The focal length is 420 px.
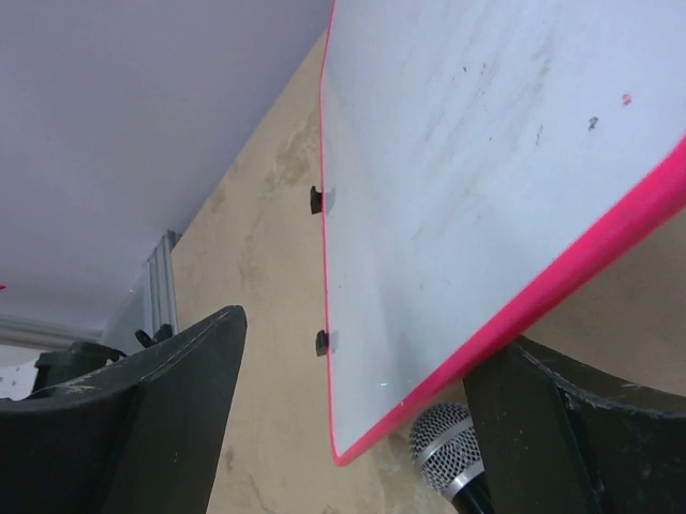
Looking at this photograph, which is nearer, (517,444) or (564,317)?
(517,444)

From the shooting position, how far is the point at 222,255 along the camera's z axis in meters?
0.576

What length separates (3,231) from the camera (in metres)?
0.640

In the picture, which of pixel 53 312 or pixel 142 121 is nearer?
pixel 142 121

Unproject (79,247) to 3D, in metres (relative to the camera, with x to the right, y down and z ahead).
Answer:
(-0.458, -0.027, 0.703)

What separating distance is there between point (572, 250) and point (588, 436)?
35mm

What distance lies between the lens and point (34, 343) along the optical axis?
757mm

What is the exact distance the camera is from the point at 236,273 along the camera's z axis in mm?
534

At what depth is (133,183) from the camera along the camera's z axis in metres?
0.655

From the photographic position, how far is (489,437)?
0.112 metres

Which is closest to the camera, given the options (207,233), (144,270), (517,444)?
(517,444)

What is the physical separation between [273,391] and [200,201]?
424 millimetres

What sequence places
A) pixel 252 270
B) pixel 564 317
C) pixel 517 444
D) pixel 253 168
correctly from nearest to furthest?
pixel 517 444 < pixel 564 317 < pixel 252 270 < pixel 253 168

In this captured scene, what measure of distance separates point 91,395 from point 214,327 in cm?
5.2

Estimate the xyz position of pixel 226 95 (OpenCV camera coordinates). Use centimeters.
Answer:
(-18.0, -24.2, 60.5)

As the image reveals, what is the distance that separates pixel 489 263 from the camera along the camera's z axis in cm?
11.0

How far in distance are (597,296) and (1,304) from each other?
2.949 ft

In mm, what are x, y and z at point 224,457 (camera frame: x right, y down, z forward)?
(-133, 203, 438)

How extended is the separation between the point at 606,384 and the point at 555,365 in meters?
0.013

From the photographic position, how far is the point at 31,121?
1.799 feet

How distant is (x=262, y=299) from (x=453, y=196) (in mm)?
372

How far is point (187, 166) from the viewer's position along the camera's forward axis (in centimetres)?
66.3
